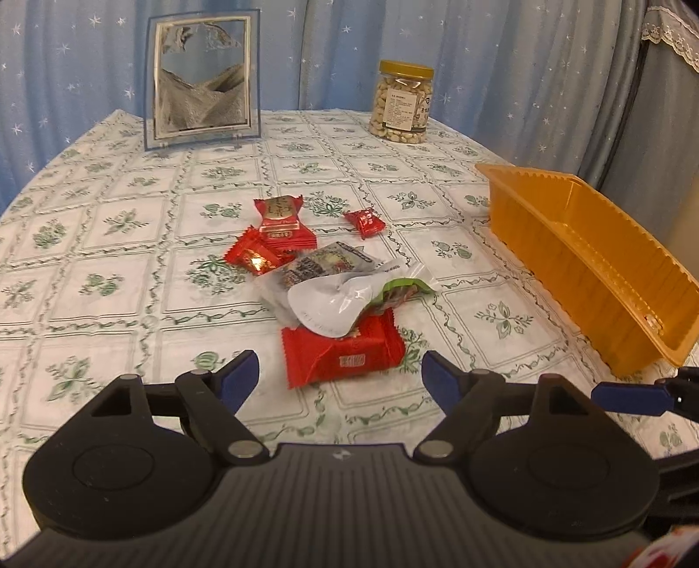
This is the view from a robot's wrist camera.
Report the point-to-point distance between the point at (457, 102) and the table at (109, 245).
93.5 cm
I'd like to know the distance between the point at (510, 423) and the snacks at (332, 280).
13.8 cm
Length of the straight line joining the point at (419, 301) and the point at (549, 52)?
109.2 cm
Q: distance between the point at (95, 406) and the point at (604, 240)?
48.2 cm
